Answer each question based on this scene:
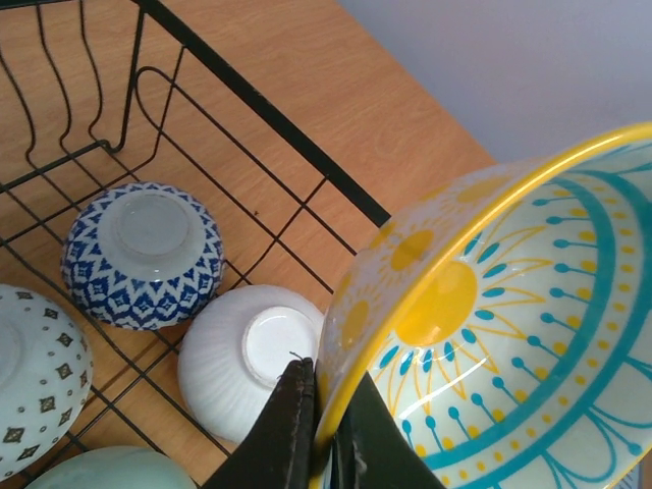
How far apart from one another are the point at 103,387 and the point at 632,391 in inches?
11.82

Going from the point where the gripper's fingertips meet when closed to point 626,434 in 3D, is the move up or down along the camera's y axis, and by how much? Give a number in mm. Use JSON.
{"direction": "down", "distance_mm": 26}

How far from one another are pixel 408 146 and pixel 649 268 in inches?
19.37

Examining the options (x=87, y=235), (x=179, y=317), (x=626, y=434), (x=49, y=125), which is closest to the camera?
(x=626, y=434)

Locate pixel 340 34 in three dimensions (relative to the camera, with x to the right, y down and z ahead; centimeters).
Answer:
(2.9, -33.6, 64.3)

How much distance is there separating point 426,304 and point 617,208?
6.2cm

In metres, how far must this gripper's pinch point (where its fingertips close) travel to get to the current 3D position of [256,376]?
0.160

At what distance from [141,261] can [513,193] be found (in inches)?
9.76

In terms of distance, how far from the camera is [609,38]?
1.812ft

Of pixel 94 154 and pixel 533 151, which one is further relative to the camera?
pixel 533 151

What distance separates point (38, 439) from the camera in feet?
0.706

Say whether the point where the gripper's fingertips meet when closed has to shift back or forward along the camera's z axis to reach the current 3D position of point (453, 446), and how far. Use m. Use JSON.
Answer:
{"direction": "forward", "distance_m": 0.045}

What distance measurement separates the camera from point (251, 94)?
10.31 inches

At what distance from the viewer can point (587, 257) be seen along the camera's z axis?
0.396 ft

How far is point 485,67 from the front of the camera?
65.5 cm

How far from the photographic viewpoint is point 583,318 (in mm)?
129

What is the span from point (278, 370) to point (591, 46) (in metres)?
0.634

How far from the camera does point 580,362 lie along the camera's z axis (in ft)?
0.432

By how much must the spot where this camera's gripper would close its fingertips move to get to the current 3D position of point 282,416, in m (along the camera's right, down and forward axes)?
(-0.007, -0.005, -0.031)

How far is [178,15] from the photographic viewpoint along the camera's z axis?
0.492m

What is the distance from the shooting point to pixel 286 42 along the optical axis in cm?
56.6

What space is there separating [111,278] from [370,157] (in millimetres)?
365

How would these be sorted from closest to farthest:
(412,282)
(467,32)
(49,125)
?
(412,282) < (49,125) < (467,32)

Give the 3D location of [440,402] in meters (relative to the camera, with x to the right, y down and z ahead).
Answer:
(0.043, 0.059, 0.146)

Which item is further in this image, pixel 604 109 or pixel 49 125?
pixel 604 109

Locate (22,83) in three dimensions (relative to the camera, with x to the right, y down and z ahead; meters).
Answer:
(-0.272, -0.143, 0.358)

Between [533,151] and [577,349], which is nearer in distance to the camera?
[577,349]
